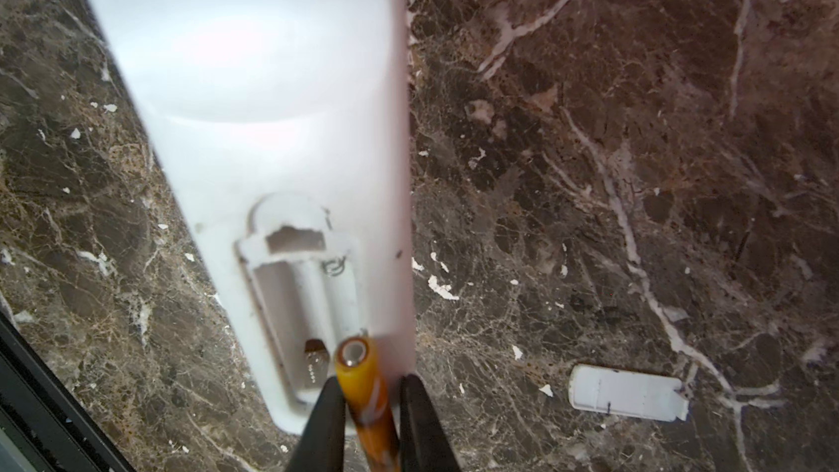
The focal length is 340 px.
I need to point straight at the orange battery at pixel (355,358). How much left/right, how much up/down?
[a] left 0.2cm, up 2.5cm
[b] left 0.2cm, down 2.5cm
[a] left 0.2cm, up 2.5cm
